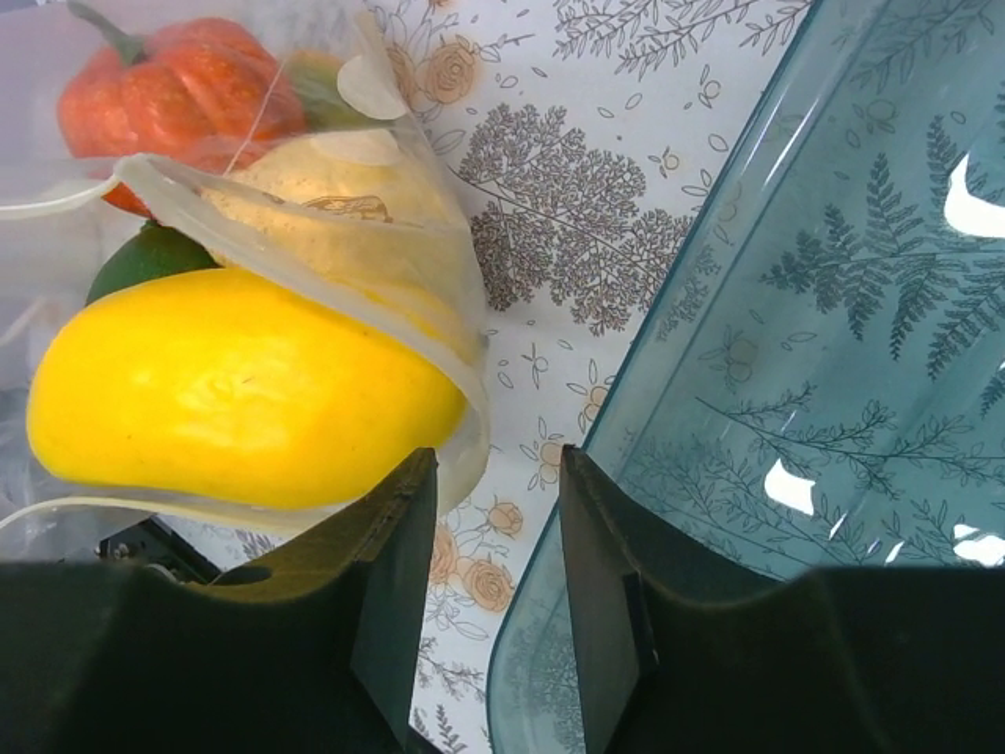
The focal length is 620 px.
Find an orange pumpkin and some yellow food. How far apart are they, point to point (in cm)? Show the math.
Orange pumpkin: pixel (193, 93), depth ≈ 19.8 cm
Yellow food: pixel (211, 384), depth ≈ 14.3 cm
Gap in the image plane ≈ 10.0 cm
Depth gap = 19.8 - 14.3 = 5.5 cm
Total distance = √(gap in the image plane² + depth gap²) = √(10.0² + 5.5²) = 11.4 cm
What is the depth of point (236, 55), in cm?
20.7
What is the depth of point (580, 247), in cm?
26.3
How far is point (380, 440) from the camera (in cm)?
15.4
